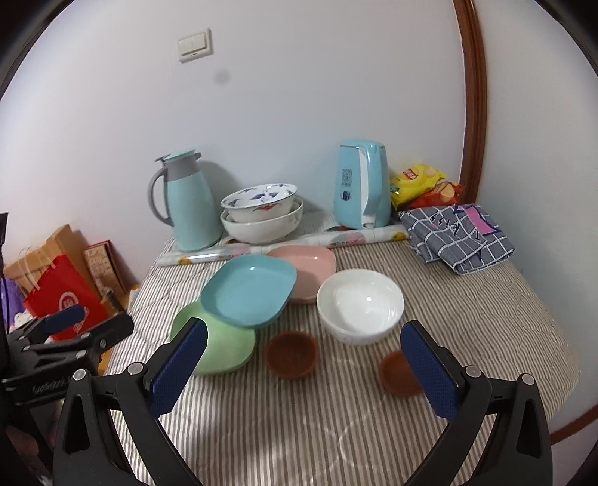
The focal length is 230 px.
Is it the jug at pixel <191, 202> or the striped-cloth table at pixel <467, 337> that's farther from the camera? the jug
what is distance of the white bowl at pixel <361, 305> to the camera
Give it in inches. roughly 13.3 in
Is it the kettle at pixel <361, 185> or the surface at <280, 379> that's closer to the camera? the surface at <280, 379>
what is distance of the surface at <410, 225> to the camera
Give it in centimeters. roughly 45.5 cm
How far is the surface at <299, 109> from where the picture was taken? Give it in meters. roughly 0.487 m
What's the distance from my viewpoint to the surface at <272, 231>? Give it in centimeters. roughly 46.3 cm
